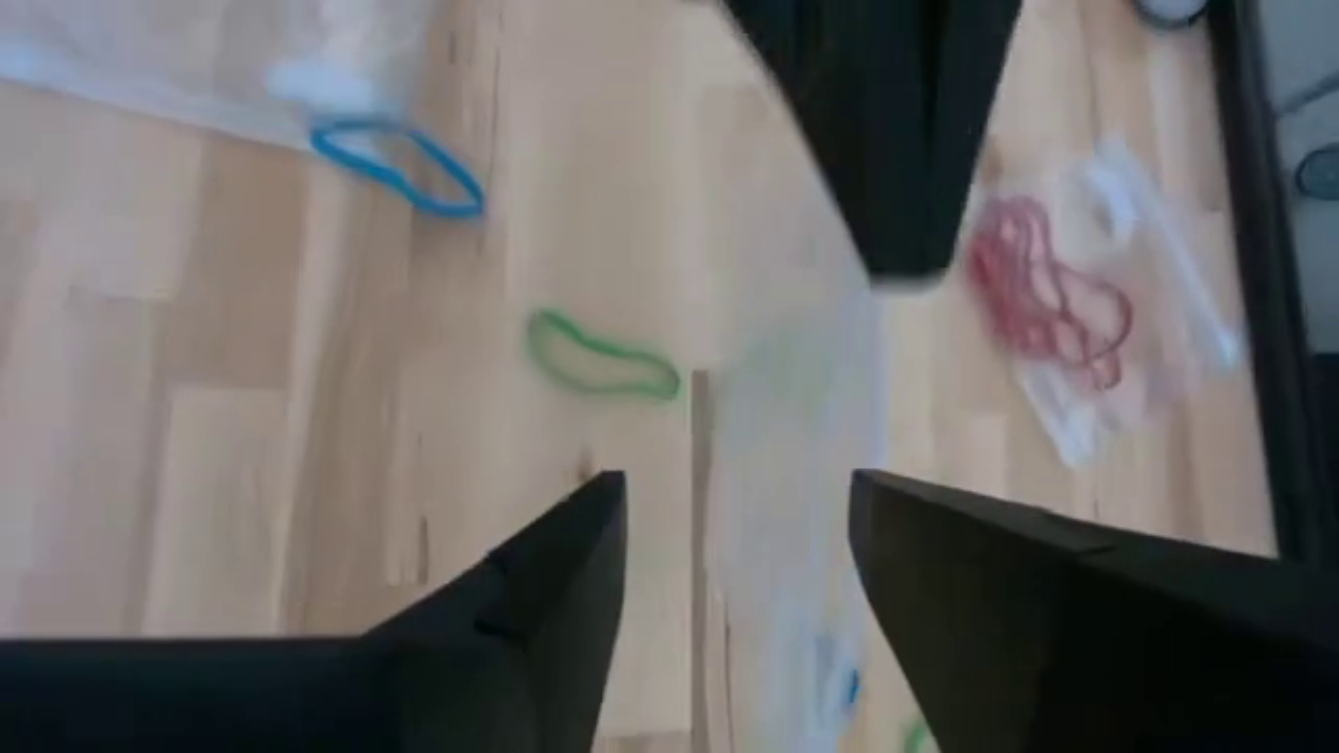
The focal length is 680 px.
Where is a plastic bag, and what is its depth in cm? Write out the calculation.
Pixel: (1114, 335)
Endpoints: (1034, 180), (1156, 411)
Span in pixels = sqrt((1156 - 1034)**2 + (411 - 180)**2) = 261 px
Actual span ~ 15.3 cm
Distance = focal length * actual span / span in pixels = 680 * 15.3 / 261 = 39.9 cm
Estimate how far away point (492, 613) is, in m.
0.06
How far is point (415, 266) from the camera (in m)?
0.31
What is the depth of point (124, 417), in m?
0.27
